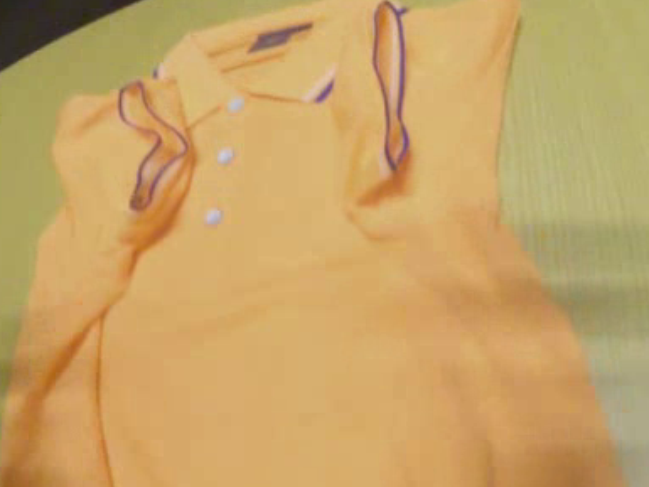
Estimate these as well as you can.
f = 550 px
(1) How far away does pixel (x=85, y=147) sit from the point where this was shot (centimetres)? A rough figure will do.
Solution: Around 37 centimetres.
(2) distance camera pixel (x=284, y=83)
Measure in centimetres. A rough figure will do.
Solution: It's 33 centimetres away.
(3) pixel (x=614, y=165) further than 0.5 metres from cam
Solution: no
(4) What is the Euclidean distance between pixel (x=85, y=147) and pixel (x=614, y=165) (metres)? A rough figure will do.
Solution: 0.34 metres
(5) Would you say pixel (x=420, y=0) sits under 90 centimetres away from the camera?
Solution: yes
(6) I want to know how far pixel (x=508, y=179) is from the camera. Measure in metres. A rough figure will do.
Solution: The depth is 0.24 metres.
